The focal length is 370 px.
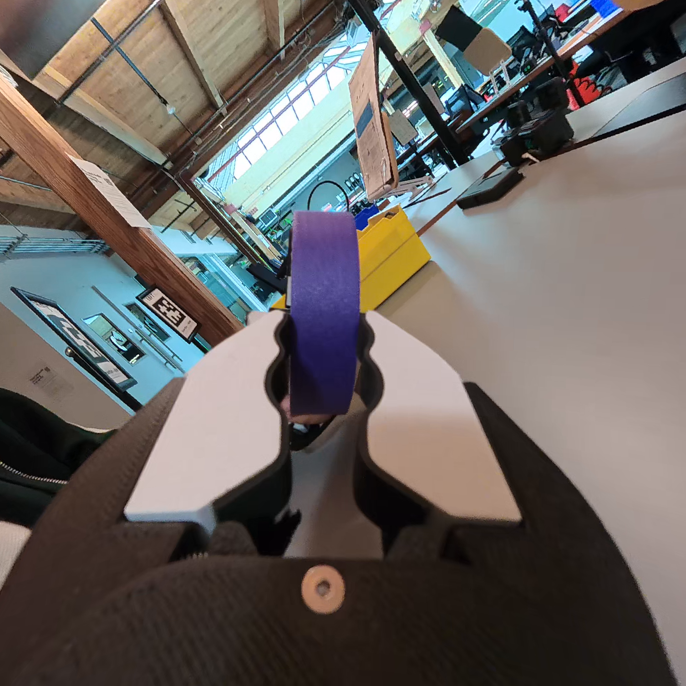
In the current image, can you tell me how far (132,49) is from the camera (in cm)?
356.3

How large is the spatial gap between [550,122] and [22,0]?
257.4cm

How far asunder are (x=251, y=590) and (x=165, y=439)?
0.038 meters

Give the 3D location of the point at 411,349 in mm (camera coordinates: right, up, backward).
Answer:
(19, -2, -109)

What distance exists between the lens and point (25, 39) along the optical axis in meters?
1.716

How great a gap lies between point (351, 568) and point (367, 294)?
0.547 metres

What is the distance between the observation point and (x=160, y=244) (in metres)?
1.905

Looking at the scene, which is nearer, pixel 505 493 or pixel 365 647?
pixel 365 647

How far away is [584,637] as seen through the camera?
2.06 inches

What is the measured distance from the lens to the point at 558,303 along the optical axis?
0.940 feet

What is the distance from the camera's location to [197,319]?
74.96 inches

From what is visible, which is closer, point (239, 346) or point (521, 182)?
point (239, 346)

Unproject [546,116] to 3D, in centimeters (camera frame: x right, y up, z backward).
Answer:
(31.2, 35.1, -57.8)

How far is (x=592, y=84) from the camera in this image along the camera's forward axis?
7.956ft

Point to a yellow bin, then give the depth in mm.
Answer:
(390, 258), 580 mm

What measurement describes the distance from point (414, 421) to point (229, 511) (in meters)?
0.043

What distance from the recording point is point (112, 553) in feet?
0.185

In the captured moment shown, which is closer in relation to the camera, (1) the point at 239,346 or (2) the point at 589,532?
(2) the point at 589,532
